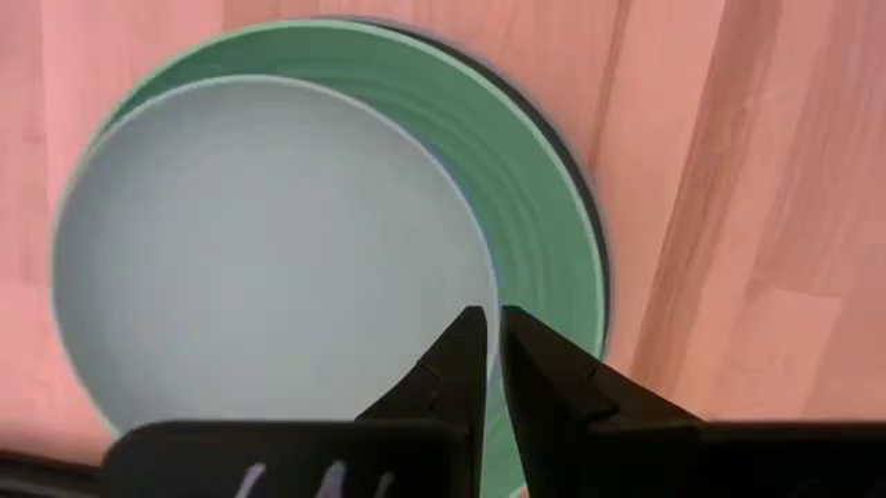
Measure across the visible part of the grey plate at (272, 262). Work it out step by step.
Real size ~ 19.2 cm
Opposite edges: (52, 259), (482, 237)
Size in pixels = sqrt((482 - 52)**2 + (259 - 237)**2) = 431 px
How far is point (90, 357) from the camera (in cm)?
20.6
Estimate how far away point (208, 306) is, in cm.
22.7
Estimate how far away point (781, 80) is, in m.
0.21
